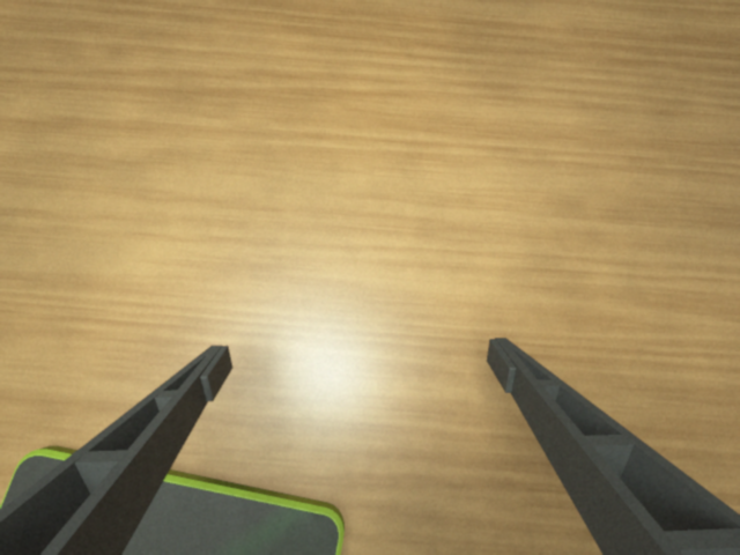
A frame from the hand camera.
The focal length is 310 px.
The spot at [616, 300]: left or right of the hand?
Answer:
right
How far forward until the jaws are level with the spot at [81, 97]?
Answer:
10.7 centimeters
How far forward of the tool tip is the spot at [616, 300], along the tool axis?
Answer:
3.9 centimeters
You're trying to reach the spot at [179, 327]. Move left or right?
Answer:
left
Sideways and up-down adjustment to point the claw at the spot at [81, 97]?
Answer:
16.0 centimeters to the left; 10.2 centimeters up
